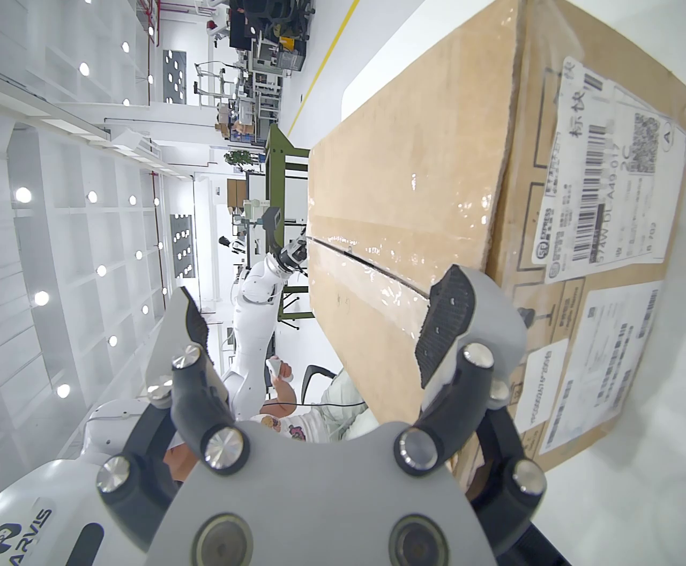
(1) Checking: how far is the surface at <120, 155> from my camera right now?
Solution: 5.33 metres
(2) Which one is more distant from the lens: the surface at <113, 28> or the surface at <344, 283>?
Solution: the surface at <113, 28>
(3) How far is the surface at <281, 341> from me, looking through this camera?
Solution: 5.07 metres
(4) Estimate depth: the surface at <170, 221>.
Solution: 6.29 metres
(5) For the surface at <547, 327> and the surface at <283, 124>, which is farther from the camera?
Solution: the surface at <283, 124>
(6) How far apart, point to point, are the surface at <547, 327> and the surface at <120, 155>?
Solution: 7.47 metres
